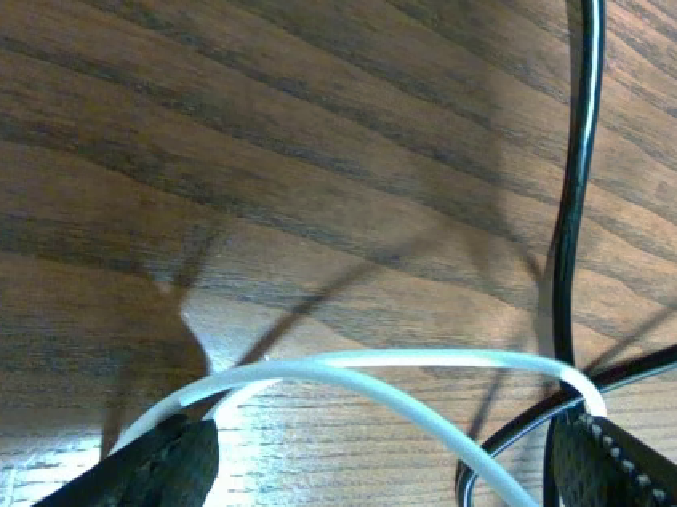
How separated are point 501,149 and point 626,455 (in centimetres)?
6.6

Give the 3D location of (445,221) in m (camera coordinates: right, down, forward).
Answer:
(0.024, -0.007, 0.112)

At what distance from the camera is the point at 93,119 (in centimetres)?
8.4

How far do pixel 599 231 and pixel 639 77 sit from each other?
3.9 centimetres

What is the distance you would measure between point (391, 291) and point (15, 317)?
68 mm

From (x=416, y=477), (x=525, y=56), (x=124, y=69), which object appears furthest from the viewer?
(x=416, y=477)

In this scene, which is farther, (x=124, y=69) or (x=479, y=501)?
(x=479, y=501)

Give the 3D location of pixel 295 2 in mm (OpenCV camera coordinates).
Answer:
(-7, -42, 89)

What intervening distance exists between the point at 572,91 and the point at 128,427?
116 millimetres

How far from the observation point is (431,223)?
111 millimetres

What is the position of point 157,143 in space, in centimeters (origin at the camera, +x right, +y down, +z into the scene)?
(-2.9, -1.8, 8.8)

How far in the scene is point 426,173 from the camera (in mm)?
107

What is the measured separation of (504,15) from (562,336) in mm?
82

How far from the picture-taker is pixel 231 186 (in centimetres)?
9.4

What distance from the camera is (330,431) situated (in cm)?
11.7

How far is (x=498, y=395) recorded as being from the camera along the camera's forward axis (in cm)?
13.4

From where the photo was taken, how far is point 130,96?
8.5 cm

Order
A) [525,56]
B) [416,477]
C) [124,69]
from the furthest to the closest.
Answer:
[416,477] > [525,56] > [124,69]

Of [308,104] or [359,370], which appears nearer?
[308,104]

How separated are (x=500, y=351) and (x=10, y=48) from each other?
115 millimetres

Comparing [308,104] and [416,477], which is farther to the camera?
[416,477]

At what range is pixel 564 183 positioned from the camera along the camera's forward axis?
0.121m

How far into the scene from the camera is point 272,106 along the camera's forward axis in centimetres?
9.3
